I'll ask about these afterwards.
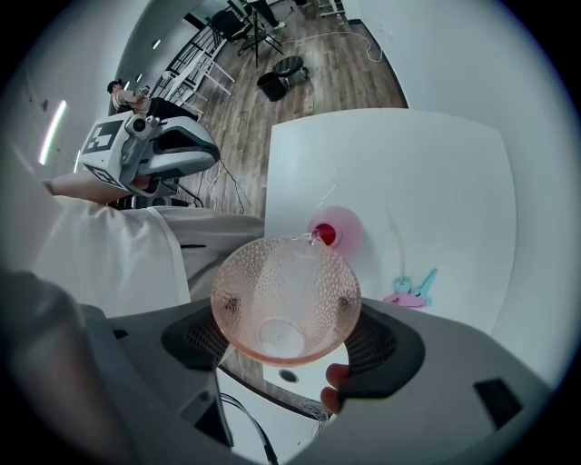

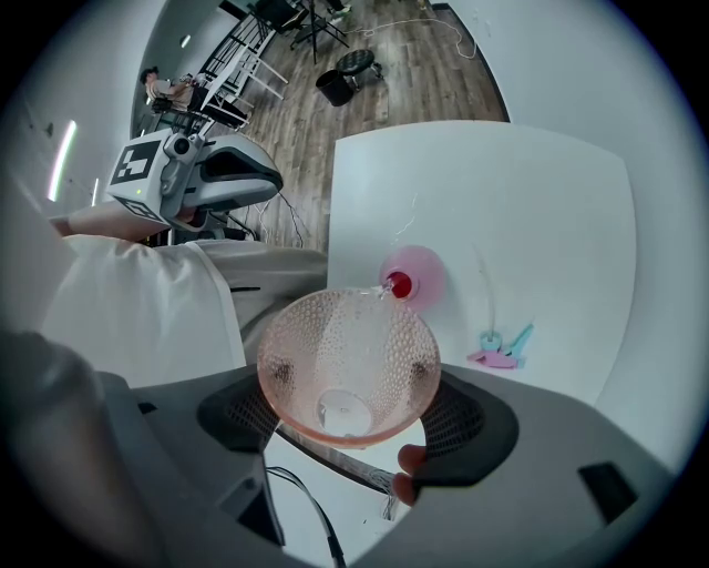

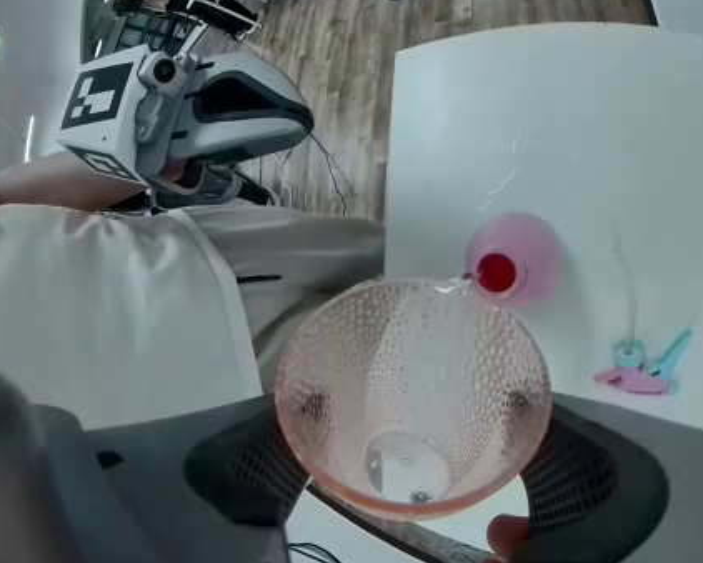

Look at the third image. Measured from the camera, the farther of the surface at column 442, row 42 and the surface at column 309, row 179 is the surface at column 309, row 179.
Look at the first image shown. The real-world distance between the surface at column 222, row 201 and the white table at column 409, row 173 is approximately 167.8 centimetres.
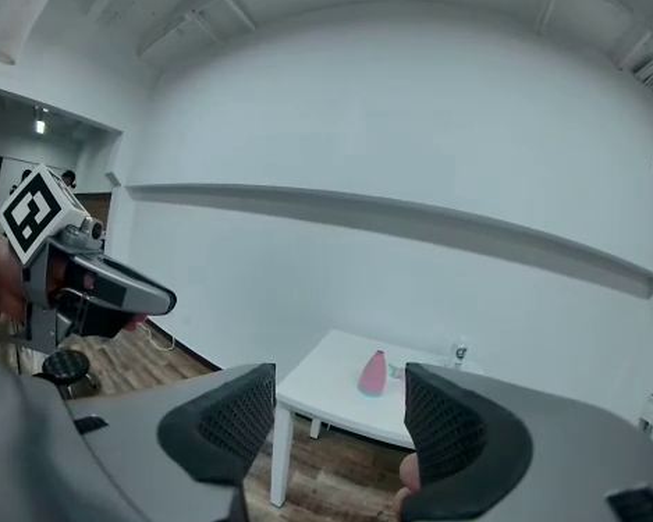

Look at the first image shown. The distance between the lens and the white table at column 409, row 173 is 20.8 centimetres.
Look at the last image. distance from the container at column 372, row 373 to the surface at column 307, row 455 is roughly 93.2 centimetres
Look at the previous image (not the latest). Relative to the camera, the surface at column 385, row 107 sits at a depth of 117.2 centimetres.
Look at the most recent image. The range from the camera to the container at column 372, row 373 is 62.3 centimetres.
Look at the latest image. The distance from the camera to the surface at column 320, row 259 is 123.2 centimetres.
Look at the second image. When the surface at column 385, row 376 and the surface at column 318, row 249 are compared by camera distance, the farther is the surface at column 318, row 249.
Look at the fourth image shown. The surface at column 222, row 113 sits 135.6 centimetres from the camera.
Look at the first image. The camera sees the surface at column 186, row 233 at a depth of 28.6 centimetres.
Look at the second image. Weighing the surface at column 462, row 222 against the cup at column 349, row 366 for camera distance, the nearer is the cup at column 349, row 366.
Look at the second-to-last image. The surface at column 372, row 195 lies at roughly 129.4 centimetres from the camera.
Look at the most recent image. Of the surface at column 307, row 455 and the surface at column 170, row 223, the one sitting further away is the surface at column 170, row 223.
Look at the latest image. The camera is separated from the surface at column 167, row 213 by 177.5 centimetres.
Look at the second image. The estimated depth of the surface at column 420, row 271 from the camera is 26.4 centimetres.
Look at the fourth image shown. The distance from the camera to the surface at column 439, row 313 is 100.8 centimetres.
